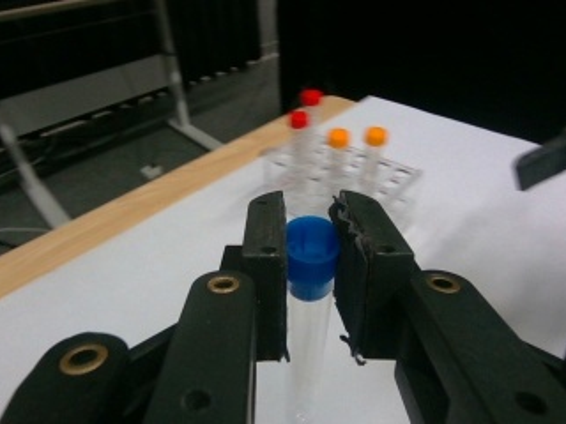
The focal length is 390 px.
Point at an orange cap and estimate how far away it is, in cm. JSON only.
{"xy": [377, 136], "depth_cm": 36.2}
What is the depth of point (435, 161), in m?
0.542
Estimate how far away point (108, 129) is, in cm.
203.8
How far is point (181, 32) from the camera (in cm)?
220.3
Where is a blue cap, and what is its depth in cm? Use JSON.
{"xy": [312, 234], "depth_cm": 9.7}
